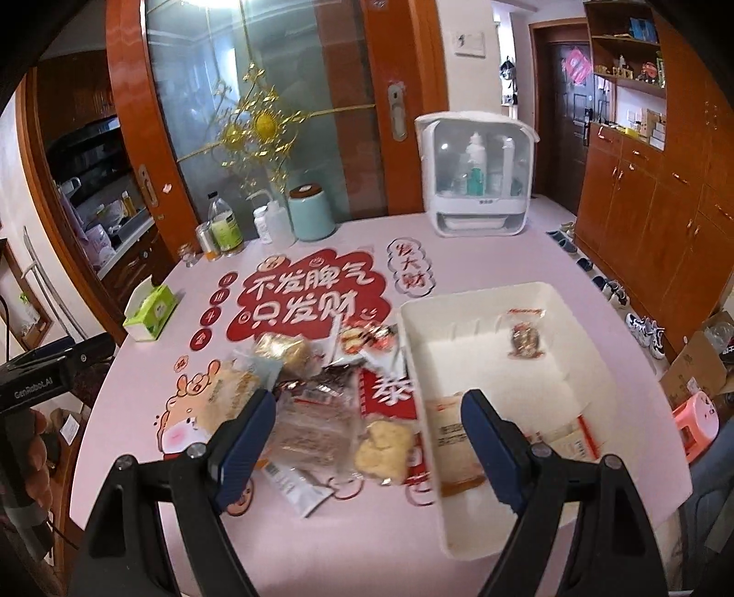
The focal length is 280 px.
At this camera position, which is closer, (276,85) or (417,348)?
(417,348)

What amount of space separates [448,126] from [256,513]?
0.743 metres

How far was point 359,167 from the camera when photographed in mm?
703

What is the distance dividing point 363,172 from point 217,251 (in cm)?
47.9

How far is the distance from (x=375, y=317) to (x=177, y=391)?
1.262ft

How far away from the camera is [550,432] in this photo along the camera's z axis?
279 mm

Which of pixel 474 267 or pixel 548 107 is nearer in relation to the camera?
pixel 474 267

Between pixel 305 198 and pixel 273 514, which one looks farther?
pixel 305 198

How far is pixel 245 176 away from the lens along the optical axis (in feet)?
2.230

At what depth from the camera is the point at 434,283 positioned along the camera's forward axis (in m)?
0.524

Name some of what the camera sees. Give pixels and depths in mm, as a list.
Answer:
- white bin (496, 349): 388 mm

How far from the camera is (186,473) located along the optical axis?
0.207 ft

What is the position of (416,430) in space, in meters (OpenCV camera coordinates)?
(0.058, 0.135, 0.312)

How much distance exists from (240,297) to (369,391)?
37.5cm

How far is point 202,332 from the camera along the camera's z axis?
50.9cm

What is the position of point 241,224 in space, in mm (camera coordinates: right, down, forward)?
(-391, -284, 775)

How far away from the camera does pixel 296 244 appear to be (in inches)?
27.95

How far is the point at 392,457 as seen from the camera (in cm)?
27.9
